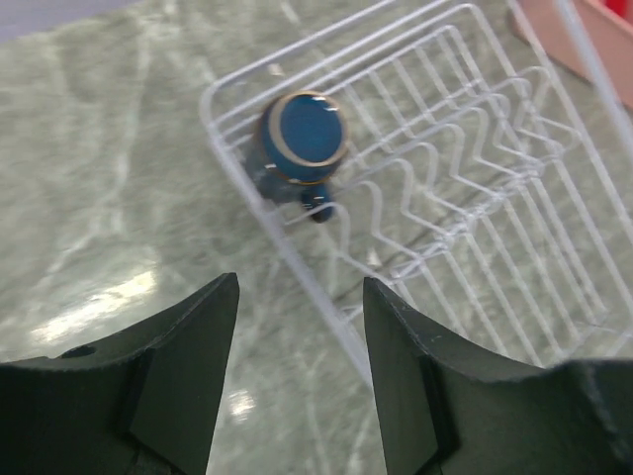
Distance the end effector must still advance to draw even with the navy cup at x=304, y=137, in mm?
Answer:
Looks like 121 mm.
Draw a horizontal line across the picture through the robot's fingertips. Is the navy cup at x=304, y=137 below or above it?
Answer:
The navy cup at x=304, y=137 appears above the robot's fingertips in the picture.
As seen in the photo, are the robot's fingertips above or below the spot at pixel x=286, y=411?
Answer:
In the photo, the robot's fingertips are above the spot at pixel x=286, y=411.
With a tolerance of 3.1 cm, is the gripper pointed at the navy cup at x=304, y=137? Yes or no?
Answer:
yes
